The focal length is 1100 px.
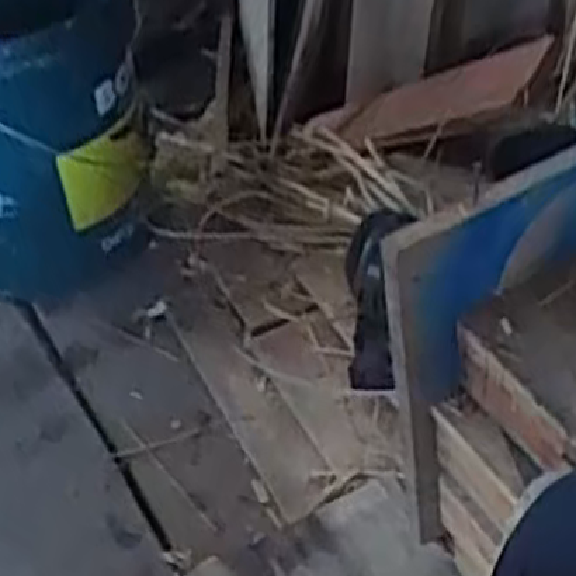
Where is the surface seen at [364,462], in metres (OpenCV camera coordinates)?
(0.072, 0.167, 1.050)

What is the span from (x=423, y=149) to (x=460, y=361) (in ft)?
1.96

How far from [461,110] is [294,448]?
435 mm

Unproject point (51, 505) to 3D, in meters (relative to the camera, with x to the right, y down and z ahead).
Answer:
(-0.226, 0.210, 1.090)

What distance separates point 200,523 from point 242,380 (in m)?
0.18

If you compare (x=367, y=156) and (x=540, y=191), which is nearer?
(x=540, y=191)

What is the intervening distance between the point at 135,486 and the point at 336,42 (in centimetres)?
78.7

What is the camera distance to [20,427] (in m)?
1.17

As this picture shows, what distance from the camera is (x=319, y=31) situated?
1.64 m

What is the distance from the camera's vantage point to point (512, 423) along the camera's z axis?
735 millimetres

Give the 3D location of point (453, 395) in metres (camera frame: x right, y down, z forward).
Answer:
(0.119, 0.078, 0.795)

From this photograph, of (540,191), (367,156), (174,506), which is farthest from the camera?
(367,156)

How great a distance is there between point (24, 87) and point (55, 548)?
17.16 inches

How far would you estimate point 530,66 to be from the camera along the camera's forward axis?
1.19m

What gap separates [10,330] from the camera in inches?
51.05

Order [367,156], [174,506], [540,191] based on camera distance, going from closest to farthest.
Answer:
[540,191] → [174,506] → [367,156]

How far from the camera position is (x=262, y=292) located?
123.1 cm

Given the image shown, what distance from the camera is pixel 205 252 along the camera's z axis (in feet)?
4.25

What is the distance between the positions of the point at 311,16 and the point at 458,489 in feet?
3.19

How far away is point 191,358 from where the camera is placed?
3.998 ft

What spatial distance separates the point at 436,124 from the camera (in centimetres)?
128.1
